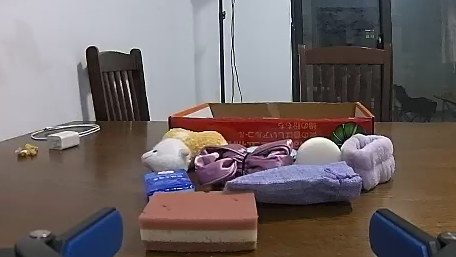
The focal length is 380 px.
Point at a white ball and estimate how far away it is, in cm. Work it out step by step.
Pixel: (318, 150)
Opposite edges: (297, 150), (340, 150)
Span in the image = 340 − 297 = 43 px
Actual span ≈ 5.4 cm
Depth = focal length × actual span ÷ span in the image = 380 × 5.4 ÷ 43 = 47.7 cm
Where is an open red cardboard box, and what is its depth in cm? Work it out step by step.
Pixel: (272, 124)
Opposite edges: (168, 125), (374, 122)
Span in the image = √((374 − 168)² + (125 − 122)²) = 206 px
Actual span ≈ 32.9 cm
Depth = focal length × actual span ÷ span in the image = 380 × 32.9 ÷ 206 = 60.7 cm
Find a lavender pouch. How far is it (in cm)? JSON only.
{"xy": [298, 185], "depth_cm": 37.9}
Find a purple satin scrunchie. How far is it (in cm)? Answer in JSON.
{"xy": [242, 160], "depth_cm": 47.9}
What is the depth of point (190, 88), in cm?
228.1
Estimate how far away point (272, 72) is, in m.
2.301
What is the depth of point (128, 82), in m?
1.458
